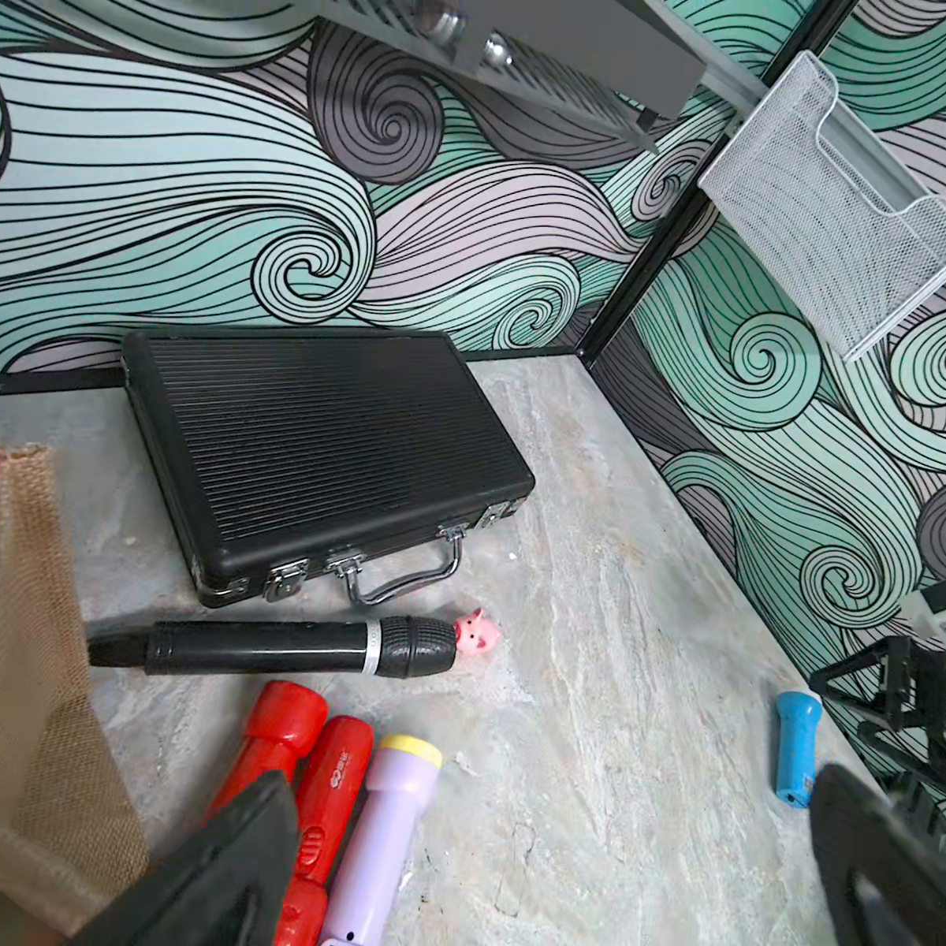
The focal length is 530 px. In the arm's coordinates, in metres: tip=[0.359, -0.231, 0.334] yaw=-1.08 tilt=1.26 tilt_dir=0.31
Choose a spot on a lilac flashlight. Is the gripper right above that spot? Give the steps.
Lilac flashlight: pixel (405, 763)
Going straight down, the gripper lands at: (280, 937)
Gap right in the image ≈ 0.047 m
Gap up in the image ≈ 0.085 m
Image right, in the arm's axes = (cos(yaw), sin(yaw)) = (cos(-1.08), sin(-1.08)) = (0.471, -0.882)
Image up, in the arm's axes = (-sin(yaw), cos(yaw)) = (0.882, 0.471)
Move = gap right × image right + gap up × image up = 0.047 × (0.471, -0.882) + 0.085 × (0.882, 0.471) = (0.097, -0.001) m
Target = tip + move = (0.359, -0.231) + (0.097, -0.001) = (0.456, -0.232) m
Distance to move = √(0.097² + (-0.001)²) = 0.097 m
Lined up (within 0.02 m)? 0.097 ≥ 0.02, so no
